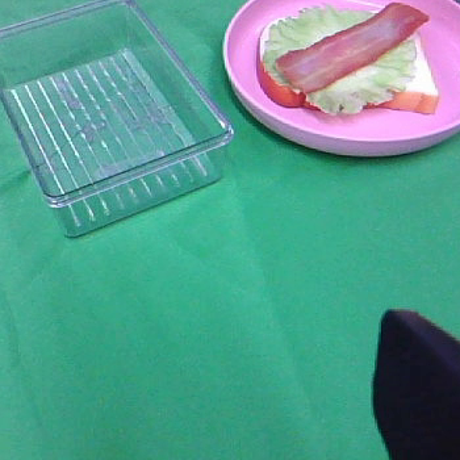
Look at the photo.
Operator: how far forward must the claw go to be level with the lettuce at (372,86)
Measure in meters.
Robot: ~0.384 meters.
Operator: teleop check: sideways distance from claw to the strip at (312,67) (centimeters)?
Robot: Right by 11.0 centimeters.
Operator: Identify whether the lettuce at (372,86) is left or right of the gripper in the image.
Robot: Right.
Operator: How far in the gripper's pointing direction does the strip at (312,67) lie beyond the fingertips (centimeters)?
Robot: ~39.7 centimeters.
